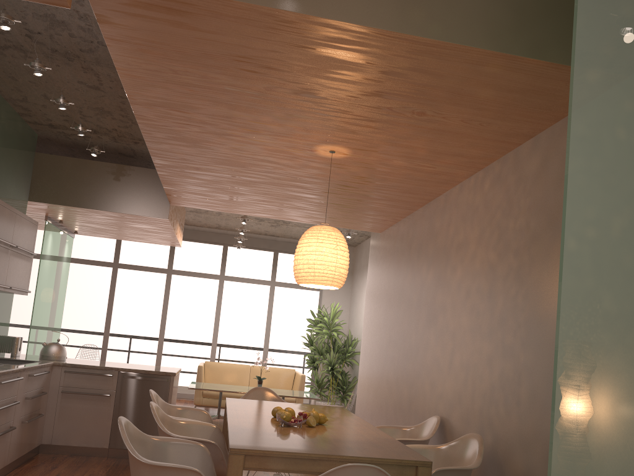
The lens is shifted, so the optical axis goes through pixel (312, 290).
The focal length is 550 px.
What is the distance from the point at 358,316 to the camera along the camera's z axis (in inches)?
410

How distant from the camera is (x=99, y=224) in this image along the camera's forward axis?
23.7ft

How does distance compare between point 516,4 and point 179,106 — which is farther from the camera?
point 179,106

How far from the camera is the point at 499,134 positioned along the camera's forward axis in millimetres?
3509

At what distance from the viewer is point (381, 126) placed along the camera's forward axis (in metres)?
3.58

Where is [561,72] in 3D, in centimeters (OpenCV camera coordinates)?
(123, -108, 270)

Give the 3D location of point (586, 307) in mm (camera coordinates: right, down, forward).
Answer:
(693, 42, 1387)

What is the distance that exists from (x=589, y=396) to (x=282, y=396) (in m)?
6.59

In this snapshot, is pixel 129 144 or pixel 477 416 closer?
pixel 477 416

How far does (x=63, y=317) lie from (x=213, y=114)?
7.98 metres

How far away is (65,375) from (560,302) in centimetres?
520

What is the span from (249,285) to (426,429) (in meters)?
6.96

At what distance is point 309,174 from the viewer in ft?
15.6

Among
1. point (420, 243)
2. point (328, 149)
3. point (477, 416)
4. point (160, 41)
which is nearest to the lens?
point (160, 41)

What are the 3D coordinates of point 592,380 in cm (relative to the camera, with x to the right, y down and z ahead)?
(70, 23, 137)

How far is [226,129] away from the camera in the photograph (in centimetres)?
389

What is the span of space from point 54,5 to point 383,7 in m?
1.41

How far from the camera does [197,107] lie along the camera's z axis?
3566 mm

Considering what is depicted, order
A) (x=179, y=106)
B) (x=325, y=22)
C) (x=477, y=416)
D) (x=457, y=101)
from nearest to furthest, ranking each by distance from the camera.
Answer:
(x=325, y=22), (x=457, y=101), (x=179, y=106), (x=477, y=416)

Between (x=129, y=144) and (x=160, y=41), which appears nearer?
(x=160, y=41)

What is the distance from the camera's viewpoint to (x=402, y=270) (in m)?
5.85

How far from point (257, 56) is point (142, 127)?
5.04 ft

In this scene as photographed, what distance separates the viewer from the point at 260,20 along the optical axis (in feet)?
8.23
